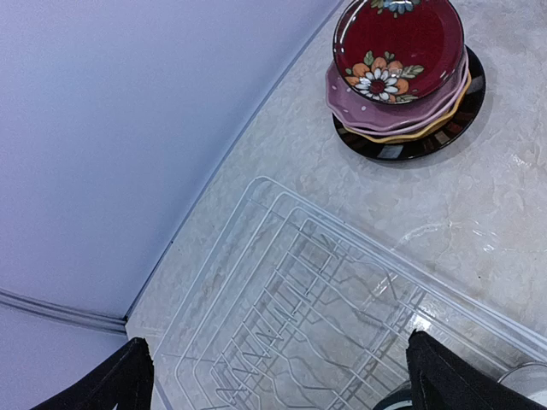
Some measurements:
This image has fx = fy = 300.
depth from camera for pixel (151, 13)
about 430 mm

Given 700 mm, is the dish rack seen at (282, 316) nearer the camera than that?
yes

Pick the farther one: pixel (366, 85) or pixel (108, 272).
pixel (108, 272)

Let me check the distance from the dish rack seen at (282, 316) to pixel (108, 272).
about 467 mm

